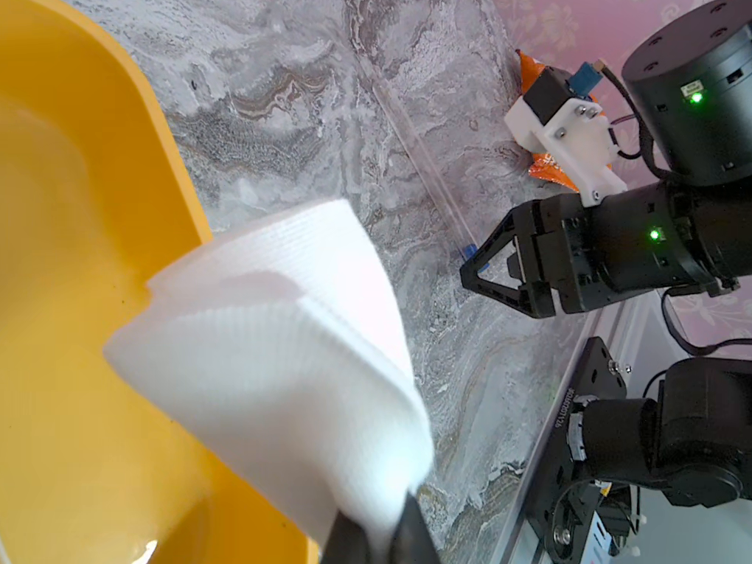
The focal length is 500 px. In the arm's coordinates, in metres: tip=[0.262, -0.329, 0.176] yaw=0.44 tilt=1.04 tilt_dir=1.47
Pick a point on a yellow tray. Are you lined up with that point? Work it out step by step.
Yellow tray: at (108, 54)
Where the gripper would land if lowered vertically: (125, 476)
Error right in the image ≈ -0.048 m
Error up in the image ≈ 0.136 m
Image right, in the arm's axes = (cos(yaw), sin(yaw)) = (cos(0.44), sin(0.44)) = (0.905, 0.426)
Image up, in the arm's axes = (-sin(yaw), cos(yaw)) = (-0.426, 0.905)
Move = error right × image right + error up × image up = -0.048 × (0.905, 0.426) + 0.136 × (-0.426, 0.905) = (-0.101, 0.103) m
Goal = tip + move = (0.262, -0.329) + (-0.101, 0.103) = (0.161, -0.226) m
Distance to move = √((-0.101)² + 0.103²) = 0.144 m
Lined up (within 0.02 m)? 0.144 ≥ 0.02, so no
